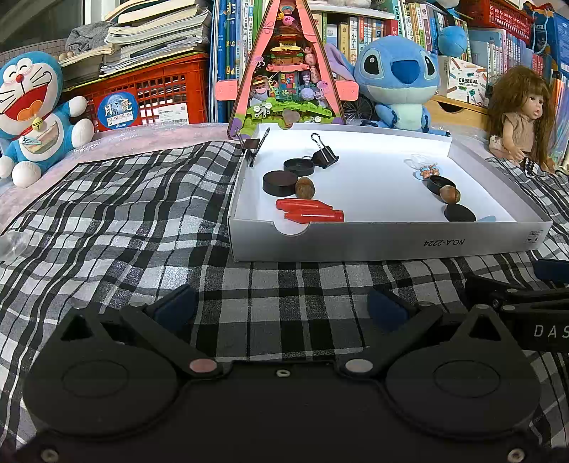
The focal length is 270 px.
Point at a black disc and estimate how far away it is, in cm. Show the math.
Position in the image: (280, 182)
Endpoints: (262, 182), (295, 184)
Span in pixels = √((295 - 262)² + (184 - 182)²) = 33 px
Physical span ≈ 3.0 cm
Depth = focal length · physical span / span in pixels = 270 · 3.0 / 33 = 24.5 cm
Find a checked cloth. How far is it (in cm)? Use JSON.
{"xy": [125, 221], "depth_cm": 20.6}
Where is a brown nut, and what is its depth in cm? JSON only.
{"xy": [305, 188], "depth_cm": 22.7}
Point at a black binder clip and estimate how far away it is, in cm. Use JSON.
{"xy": [324, 157], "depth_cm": 28.7}
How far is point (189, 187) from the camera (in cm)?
23.3
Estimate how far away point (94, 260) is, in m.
0.164
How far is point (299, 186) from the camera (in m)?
0.228
